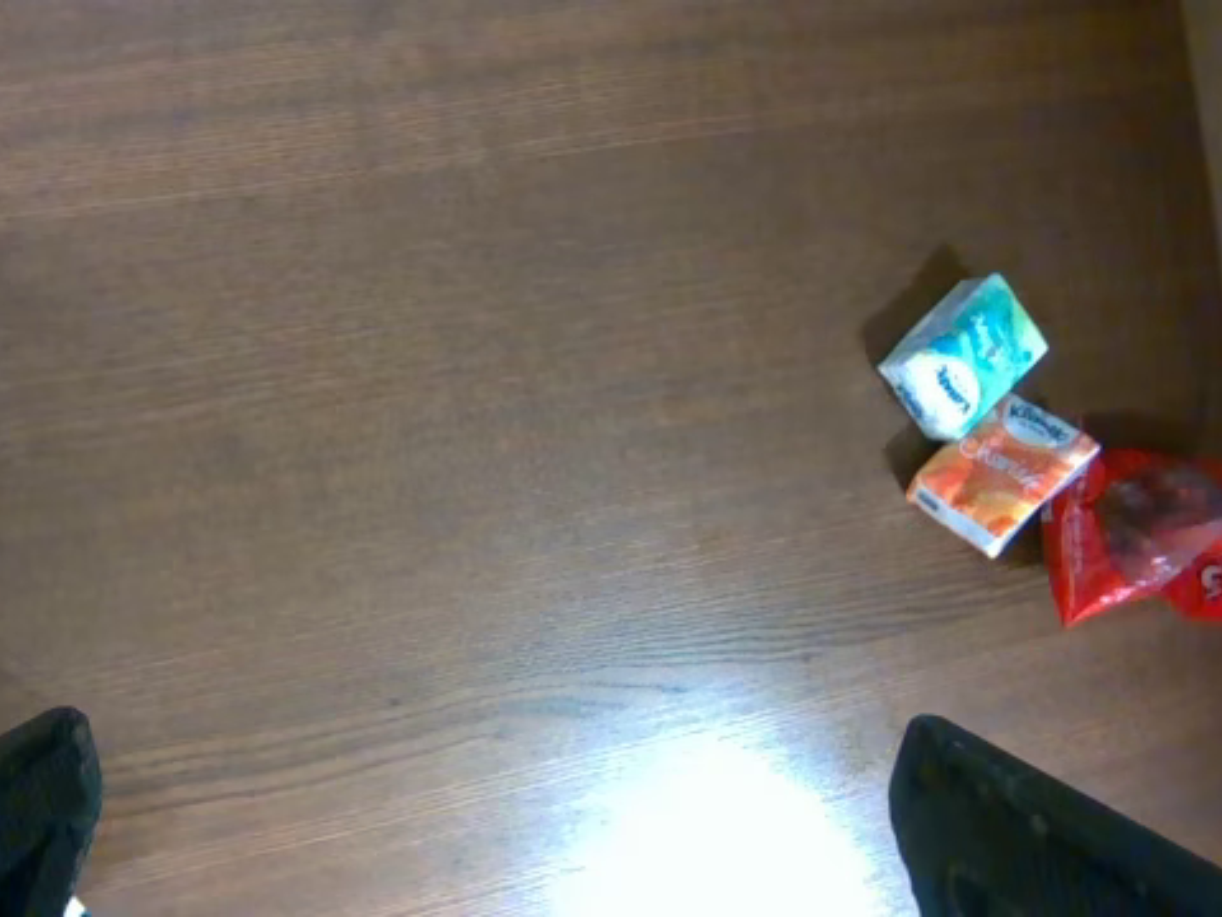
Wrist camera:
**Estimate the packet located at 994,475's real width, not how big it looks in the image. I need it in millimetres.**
Just about 47 mm.

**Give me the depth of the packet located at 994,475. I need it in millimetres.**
The camera is 414 mm from the packet located at 994,475.

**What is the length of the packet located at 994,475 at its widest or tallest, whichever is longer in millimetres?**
Somewhere around 77 mm.

